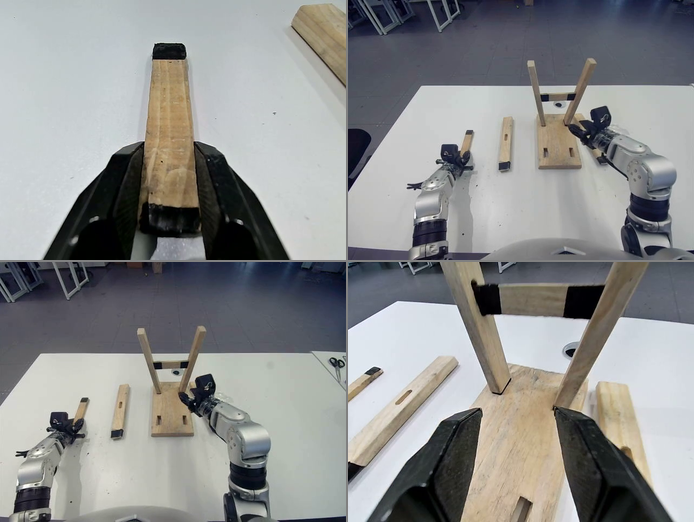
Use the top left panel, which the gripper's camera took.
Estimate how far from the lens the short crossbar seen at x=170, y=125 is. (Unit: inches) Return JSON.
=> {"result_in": 4.1}
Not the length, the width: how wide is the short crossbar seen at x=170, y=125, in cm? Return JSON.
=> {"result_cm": 2.9}
